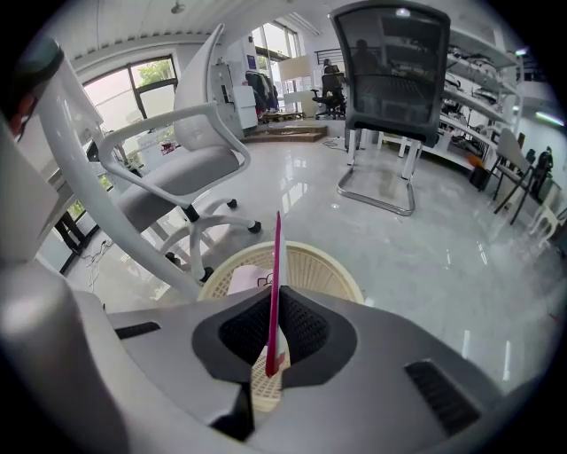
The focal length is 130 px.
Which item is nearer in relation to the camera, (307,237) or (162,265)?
(162,265)

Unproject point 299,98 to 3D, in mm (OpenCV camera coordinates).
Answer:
(582, -3750, 3193)

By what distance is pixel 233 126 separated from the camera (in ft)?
8.37

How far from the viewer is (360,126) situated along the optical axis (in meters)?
0.54

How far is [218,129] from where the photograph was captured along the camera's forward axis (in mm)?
317

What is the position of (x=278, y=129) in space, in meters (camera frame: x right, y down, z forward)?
(-0.042, -1.882, 2.385)

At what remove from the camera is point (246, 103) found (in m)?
2.46

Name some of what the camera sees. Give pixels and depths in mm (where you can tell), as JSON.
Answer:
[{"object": "bin", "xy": [322, 270], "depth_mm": 236}, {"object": "thin pink wrapper", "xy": [275, 285]}]

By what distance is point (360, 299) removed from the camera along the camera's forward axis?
0.537 feet

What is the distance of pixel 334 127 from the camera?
2.03m

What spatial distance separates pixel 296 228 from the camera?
0.64m

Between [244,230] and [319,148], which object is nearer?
[244,230]

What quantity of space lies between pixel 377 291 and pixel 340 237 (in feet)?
0.87

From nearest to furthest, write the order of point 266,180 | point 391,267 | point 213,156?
point 213,156, point 391,267, point 266,180

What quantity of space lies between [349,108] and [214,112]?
62.1 centimetres

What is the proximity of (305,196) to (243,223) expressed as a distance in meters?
0.44

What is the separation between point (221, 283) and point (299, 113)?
14.887 ft

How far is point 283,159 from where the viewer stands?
57.07 inches
